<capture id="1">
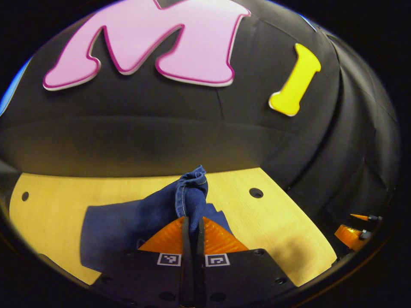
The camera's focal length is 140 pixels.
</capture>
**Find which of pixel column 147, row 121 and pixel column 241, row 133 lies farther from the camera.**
pixel column 241, row 133

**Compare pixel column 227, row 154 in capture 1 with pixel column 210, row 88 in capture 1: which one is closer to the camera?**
pixel column 210, row 88 in capture 1

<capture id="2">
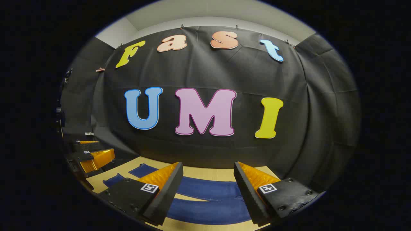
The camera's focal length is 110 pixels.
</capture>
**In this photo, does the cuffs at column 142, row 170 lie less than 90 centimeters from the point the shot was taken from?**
yes

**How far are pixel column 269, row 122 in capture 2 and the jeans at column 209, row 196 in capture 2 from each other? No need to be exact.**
58 centimeters

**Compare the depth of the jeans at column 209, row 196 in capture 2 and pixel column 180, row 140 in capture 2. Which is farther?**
pixel column 180, row 140 in capture 2

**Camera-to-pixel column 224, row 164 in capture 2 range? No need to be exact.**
62 centimeters

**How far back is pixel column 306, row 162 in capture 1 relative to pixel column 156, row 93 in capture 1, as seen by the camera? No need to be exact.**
24 centimeters

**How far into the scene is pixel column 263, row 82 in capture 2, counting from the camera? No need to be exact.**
52 centimeters

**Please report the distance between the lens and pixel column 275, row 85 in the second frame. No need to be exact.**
52 centimeters

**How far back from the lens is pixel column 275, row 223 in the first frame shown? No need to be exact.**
30 centimeters

